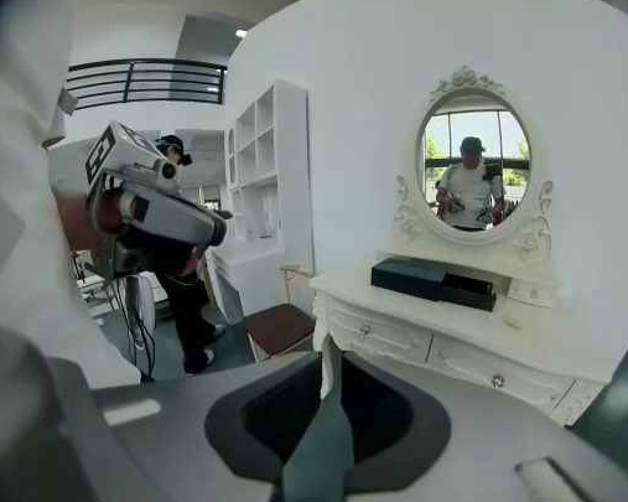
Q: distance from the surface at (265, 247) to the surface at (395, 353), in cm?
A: 119.9cm
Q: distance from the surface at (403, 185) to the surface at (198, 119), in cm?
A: 337.0cm
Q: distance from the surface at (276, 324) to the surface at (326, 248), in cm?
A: 64.4cm
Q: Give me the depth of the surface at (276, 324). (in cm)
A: 110.7cm
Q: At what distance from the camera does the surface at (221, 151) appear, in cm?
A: 342.8cm
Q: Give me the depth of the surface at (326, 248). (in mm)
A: 1402mm
